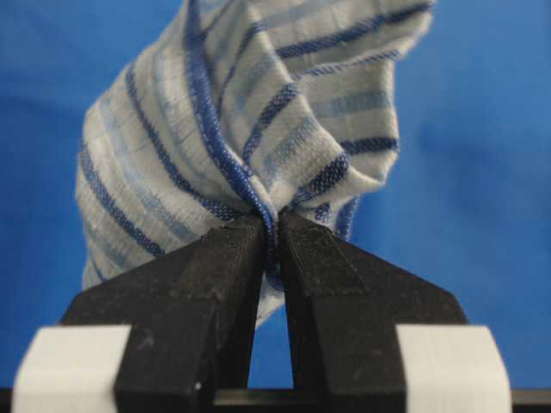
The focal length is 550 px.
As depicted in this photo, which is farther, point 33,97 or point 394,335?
point 33,97

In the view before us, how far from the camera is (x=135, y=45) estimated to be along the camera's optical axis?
0.432 meters

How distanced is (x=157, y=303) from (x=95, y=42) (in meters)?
0.382

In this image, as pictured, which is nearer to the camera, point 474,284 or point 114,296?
point 114,296

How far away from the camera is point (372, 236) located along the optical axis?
0.401m

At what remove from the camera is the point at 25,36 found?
0.419 meters

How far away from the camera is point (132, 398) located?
0.069 meters

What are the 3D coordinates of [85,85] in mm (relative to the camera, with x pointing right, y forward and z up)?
(-136, 413, 88)

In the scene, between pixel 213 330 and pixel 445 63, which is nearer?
pixel 213 330

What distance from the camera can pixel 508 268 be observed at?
408 millimetres

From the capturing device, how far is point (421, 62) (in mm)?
461

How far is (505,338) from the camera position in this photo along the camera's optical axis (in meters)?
0.388

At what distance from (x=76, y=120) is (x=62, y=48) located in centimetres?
6.4

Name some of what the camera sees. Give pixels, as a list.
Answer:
- towel (250, 128)

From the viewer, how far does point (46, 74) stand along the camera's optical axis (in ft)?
1.351

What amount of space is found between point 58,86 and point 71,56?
0.028 m

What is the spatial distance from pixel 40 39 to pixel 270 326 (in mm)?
279

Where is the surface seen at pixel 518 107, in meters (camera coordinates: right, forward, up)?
(0.213, 0.459, 0.080)
